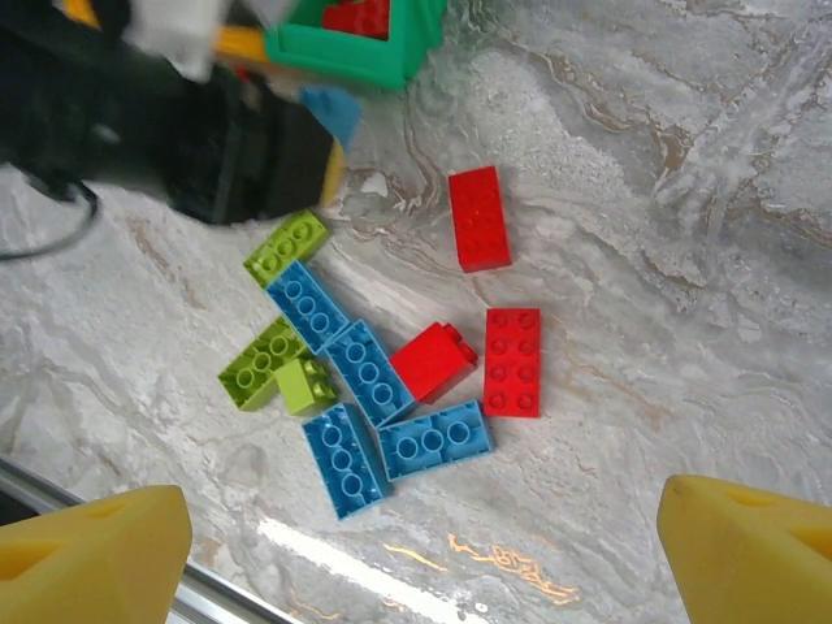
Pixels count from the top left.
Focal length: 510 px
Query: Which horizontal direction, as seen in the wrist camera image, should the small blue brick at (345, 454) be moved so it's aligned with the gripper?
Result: right
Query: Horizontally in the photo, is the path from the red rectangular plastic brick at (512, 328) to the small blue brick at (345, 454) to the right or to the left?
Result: left
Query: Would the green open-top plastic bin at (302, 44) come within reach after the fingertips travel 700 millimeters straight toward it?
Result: yep
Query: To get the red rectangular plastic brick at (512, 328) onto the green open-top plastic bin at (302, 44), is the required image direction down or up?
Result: up
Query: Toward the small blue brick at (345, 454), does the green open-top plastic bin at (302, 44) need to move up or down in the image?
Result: down
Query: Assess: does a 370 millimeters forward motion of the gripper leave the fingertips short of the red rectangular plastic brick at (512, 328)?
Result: nope
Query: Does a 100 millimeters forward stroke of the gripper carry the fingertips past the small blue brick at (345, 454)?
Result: nope
